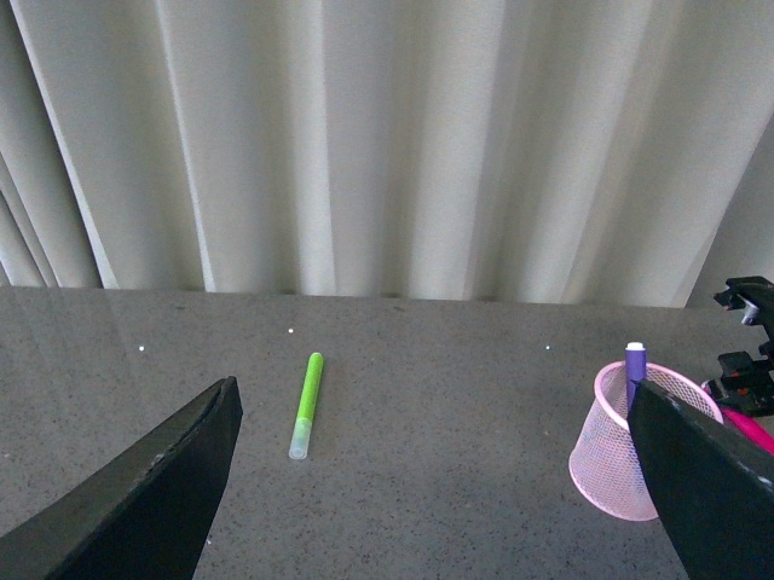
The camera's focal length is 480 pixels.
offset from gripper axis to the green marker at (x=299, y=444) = left by 0.086 m, then down by 0.260 m
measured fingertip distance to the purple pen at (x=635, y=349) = 0.346 m
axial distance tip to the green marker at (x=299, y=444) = 0.230 m
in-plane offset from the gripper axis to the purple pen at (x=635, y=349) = right by 0.194 m, then down by 0.162 m
